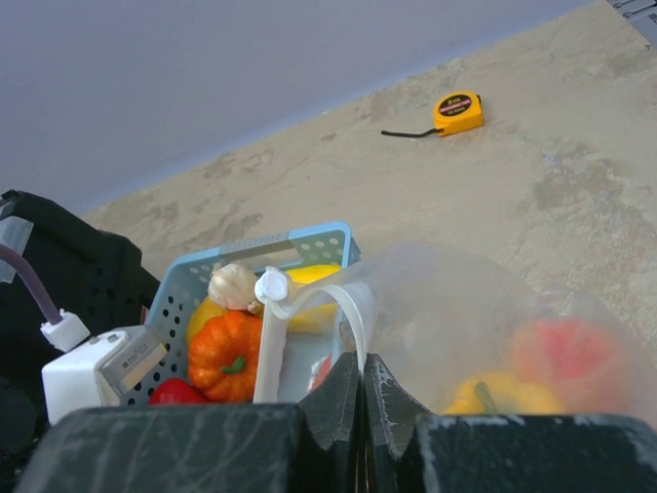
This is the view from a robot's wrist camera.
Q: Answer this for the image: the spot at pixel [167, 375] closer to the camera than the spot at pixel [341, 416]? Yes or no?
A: No.
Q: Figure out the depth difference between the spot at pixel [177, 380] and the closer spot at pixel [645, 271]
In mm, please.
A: 70 mm.
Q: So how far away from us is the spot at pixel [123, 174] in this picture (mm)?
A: 811 mm.
